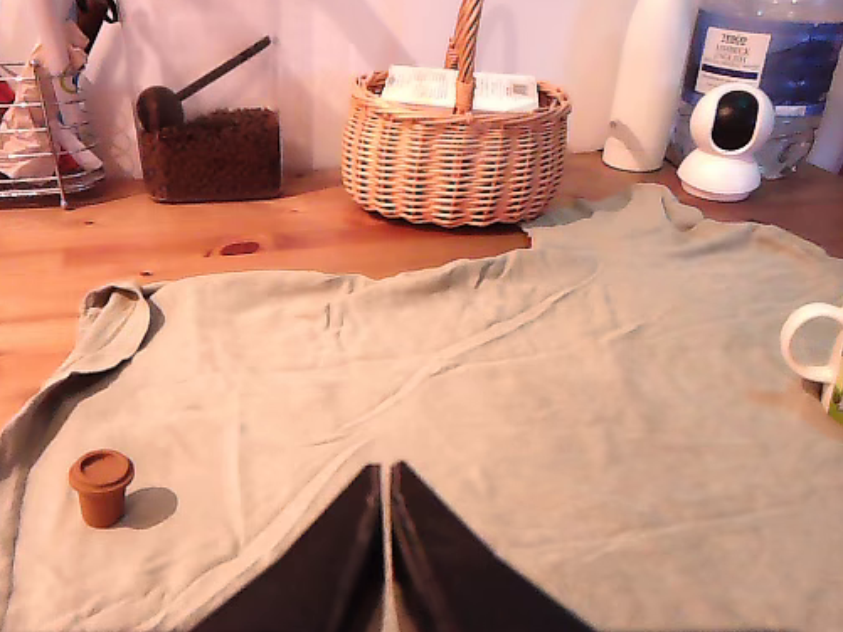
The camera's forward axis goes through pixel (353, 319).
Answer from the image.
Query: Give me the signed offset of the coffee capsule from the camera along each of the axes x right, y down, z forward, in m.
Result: (-0.123, 0.081, 0.372)
